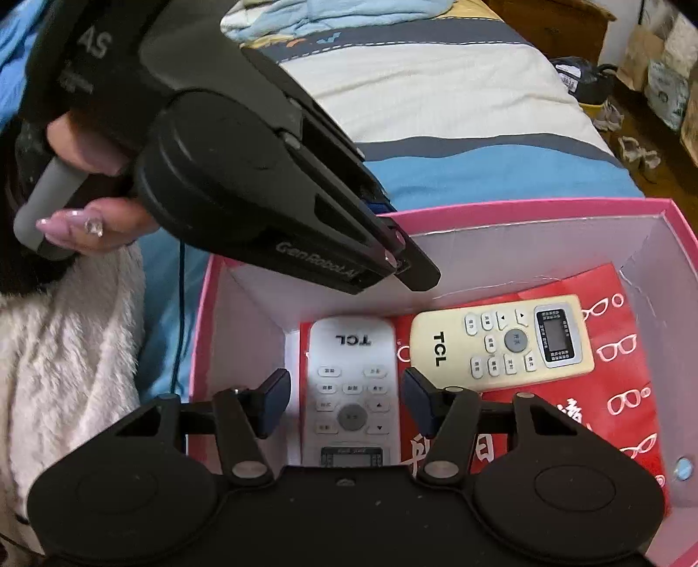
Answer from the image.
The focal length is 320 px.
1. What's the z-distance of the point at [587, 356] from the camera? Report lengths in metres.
0.173 m
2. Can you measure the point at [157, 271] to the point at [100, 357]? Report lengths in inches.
4.7 in
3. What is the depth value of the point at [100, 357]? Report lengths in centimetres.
19.4 cm
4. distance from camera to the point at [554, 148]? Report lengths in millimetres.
282 mm
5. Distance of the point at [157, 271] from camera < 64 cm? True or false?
true
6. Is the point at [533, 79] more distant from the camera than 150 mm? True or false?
true
